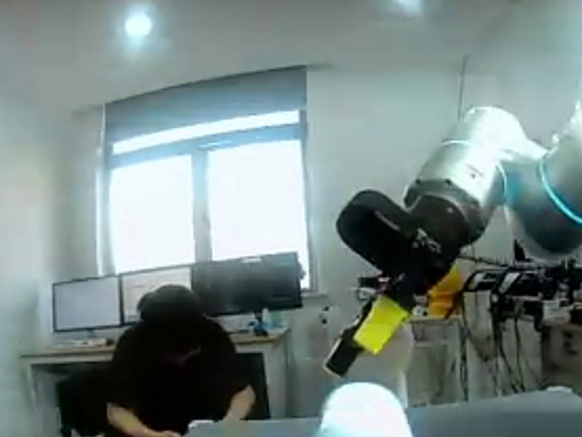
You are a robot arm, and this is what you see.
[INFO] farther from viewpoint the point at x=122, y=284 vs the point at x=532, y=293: the point at x=122, y=284
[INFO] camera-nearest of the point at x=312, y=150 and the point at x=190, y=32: the point at x=190, y=32
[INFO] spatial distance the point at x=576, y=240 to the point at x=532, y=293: 150 cm
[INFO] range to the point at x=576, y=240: 40 cm
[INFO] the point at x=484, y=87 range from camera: 283 cm
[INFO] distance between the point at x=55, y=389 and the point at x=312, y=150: 237 cm
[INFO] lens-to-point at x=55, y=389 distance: 253 cm
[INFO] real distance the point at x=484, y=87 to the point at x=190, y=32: 198 cm
